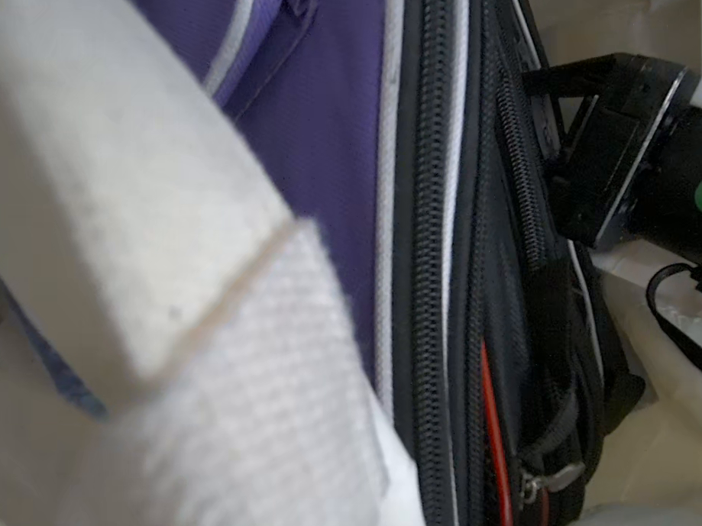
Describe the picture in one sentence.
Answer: A close-up shows purple and black zippered fabric with pale piping, a blurry white woven material in front, and a black mechanical device at the right.
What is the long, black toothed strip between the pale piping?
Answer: A zipper
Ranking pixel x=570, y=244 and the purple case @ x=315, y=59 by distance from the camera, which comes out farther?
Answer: Pixel x=570, y=244.
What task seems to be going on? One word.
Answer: Grasping
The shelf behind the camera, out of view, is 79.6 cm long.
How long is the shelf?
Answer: 79.6 cm
